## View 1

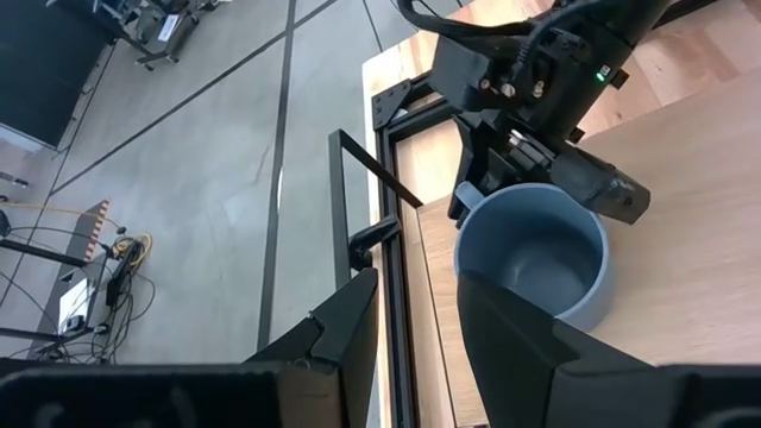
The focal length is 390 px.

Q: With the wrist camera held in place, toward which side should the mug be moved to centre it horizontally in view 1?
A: left
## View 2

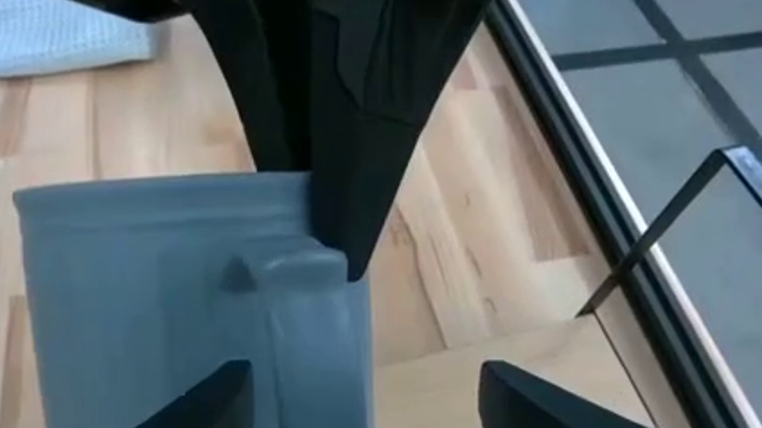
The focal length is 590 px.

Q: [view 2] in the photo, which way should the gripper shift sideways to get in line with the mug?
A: left
